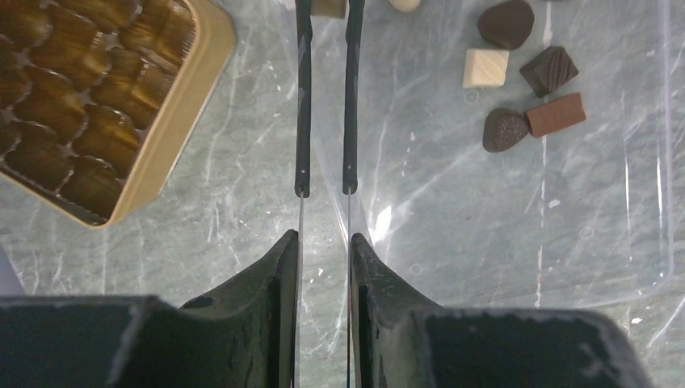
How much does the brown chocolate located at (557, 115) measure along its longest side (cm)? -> 3.6
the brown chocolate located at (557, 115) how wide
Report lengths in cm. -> 2.1
